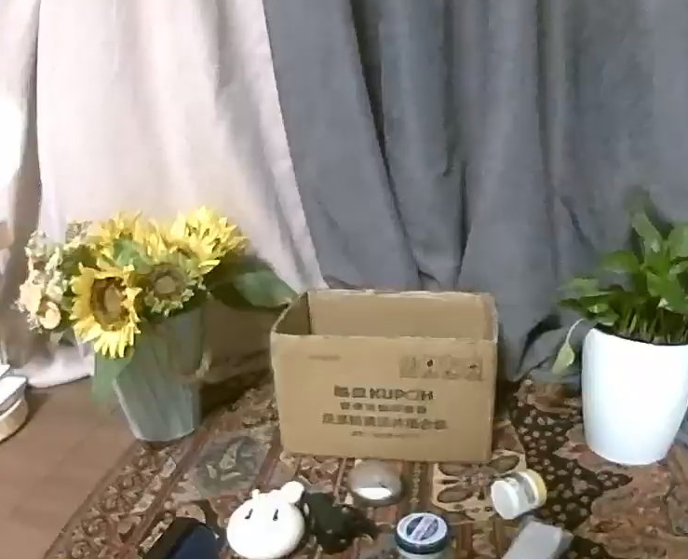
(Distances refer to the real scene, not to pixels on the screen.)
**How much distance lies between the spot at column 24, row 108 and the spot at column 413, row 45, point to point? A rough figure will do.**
About 571 millimetres

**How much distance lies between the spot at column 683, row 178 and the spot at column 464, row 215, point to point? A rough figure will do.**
About 268 millimetres

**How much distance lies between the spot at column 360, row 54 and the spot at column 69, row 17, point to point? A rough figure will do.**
About 419 millimetres

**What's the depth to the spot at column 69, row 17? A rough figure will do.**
About 672 millimetres

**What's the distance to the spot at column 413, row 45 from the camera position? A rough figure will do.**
About 607 millimetres

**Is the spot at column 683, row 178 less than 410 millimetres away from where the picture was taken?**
No

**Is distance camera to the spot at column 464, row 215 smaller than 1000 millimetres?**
Yes

